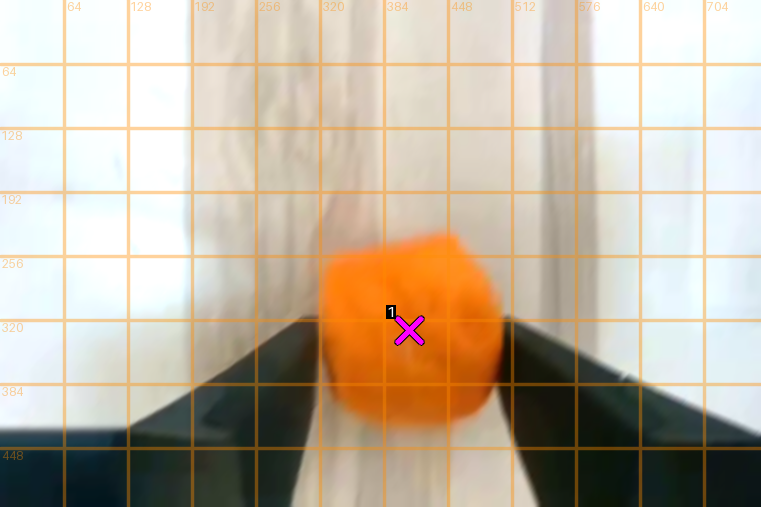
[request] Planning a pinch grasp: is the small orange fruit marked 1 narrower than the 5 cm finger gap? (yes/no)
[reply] Yes
